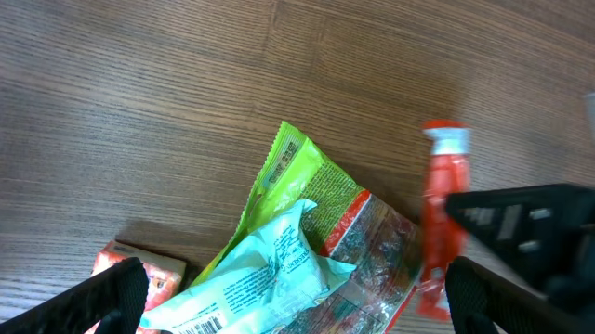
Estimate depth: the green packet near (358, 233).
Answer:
It's about 221 mm away.
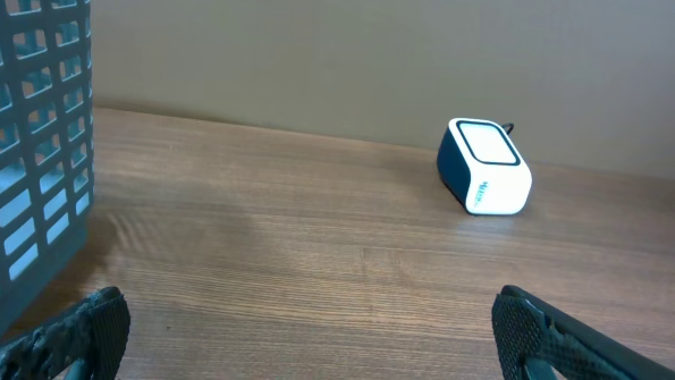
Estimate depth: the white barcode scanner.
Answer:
It's about 456 mm away.
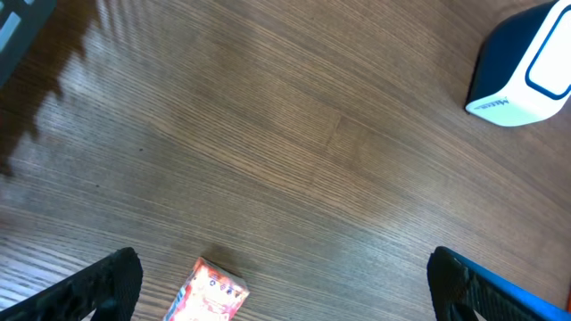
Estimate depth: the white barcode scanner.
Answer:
It's about 309 mm away.
